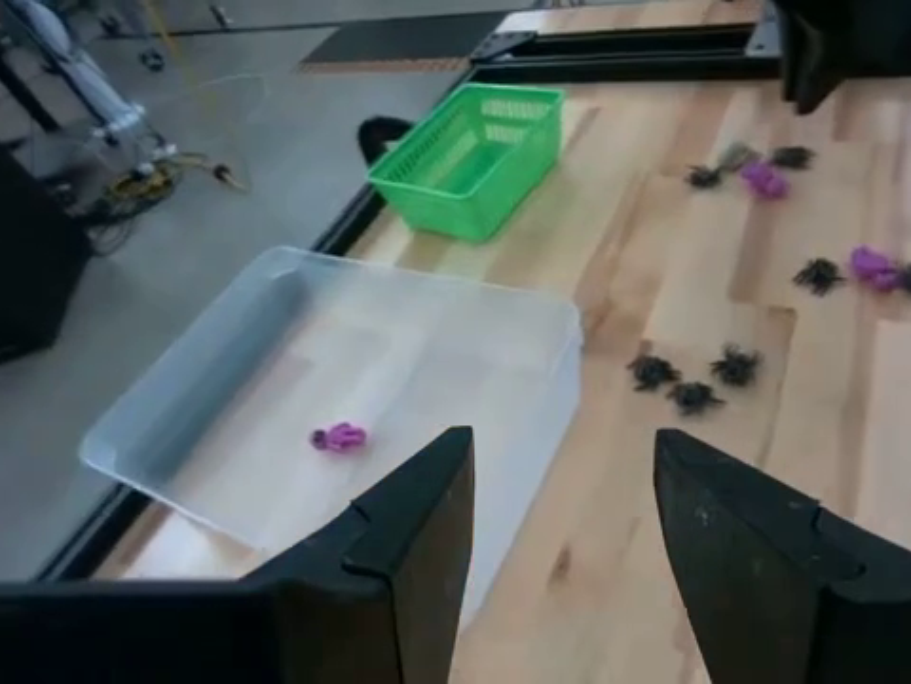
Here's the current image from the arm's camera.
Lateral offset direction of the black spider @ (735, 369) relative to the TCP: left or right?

right

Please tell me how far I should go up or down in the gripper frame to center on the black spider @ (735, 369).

down by 8.0 cm

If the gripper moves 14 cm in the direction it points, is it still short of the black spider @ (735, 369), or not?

yep

